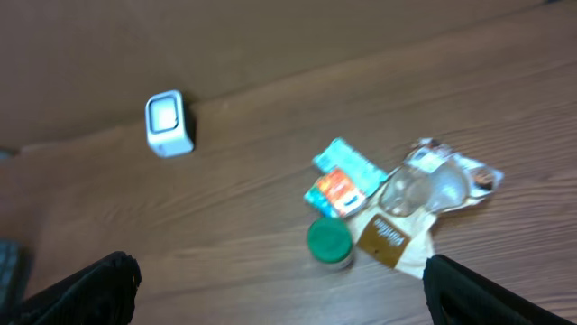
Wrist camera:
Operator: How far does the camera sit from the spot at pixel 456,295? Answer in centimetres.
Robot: Maybe 7.7 centimetres.
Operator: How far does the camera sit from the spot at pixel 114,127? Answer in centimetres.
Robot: Maybe 79.6 centimetres.
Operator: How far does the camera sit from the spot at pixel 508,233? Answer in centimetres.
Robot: Maybe 44.0 centimetres.
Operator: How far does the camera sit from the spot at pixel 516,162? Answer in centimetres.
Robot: Maybe 48.5 centimetres.
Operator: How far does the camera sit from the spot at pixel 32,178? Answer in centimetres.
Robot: Maybe 78.5 centimetres.
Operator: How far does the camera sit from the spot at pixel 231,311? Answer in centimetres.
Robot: Maybe 49.1 centimetres.
